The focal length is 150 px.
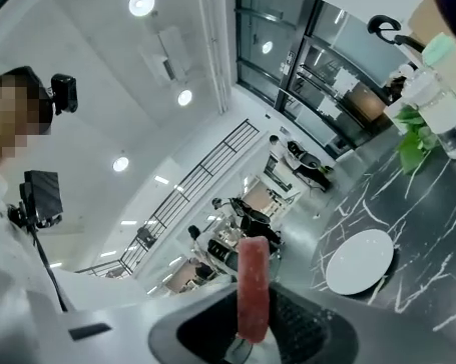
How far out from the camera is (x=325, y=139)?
4.026 m

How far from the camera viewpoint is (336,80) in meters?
2.500

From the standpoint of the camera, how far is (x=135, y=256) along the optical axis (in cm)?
497.5

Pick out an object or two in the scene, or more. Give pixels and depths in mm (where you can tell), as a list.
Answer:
- green plant (416, 143)
- white plate (361, 261): 194 mm

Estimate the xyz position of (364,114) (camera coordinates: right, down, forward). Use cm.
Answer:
(286.7, -164.4, 246.4)

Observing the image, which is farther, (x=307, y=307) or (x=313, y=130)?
(x=313, y=130)

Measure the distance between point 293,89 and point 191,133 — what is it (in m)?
3.957

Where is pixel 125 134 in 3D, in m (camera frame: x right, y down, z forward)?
(-3.028, -1.474, 4.194)

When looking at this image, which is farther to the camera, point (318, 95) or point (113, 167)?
point (113, 167)

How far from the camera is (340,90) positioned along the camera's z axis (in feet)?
8.477

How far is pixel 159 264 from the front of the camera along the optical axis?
4.642m

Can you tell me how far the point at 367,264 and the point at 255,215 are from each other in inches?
113.87

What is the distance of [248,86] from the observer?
15.974 feet

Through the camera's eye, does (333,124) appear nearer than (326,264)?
No

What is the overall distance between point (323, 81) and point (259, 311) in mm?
4159

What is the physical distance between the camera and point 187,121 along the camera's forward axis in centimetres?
550.8

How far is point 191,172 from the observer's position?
5.402 meters

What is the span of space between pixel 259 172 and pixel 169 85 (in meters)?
4.030
